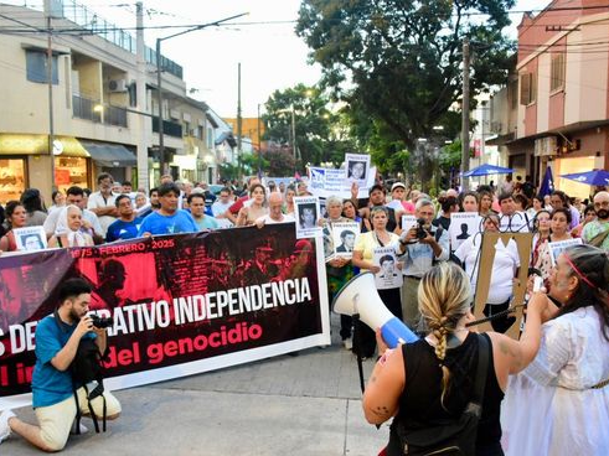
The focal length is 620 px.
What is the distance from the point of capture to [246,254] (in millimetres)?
6539

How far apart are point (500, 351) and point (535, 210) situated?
6888 mm

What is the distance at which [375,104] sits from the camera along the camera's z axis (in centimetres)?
3412

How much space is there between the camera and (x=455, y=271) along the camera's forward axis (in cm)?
248

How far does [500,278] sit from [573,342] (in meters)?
3.42

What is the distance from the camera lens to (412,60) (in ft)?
105

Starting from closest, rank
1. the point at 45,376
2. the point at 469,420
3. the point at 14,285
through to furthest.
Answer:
the point at 469,420 → the point at 45,376 → the point at 14,285

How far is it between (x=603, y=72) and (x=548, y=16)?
596 centimetres

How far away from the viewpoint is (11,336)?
5269 mm

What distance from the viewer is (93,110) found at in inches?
1201

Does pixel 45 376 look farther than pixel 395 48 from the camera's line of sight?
No

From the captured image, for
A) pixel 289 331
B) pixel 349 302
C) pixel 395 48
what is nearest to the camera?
pixel 349 302

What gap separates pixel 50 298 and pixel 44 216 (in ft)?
9.34

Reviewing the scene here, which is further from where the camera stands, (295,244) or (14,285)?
(295,244)

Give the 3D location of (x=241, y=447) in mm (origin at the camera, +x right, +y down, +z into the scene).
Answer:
(-468, 1629, 4547)

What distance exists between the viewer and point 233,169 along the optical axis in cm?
6849

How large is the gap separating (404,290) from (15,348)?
393 cm

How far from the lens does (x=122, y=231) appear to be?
7853 millimetres

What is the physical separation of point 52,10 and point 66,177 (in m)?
7.63

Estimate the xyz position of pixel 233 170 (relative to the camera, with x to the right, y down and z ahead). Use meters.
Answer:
(-7.88, -6.42, 68.43)

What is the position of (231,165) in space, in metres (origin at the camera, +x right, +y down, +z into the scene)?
(-8.38, -7.17, 70.28)

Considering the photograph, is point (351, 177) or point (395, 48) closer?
point (351, 177)

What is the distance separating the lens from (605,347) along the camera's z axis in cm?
297
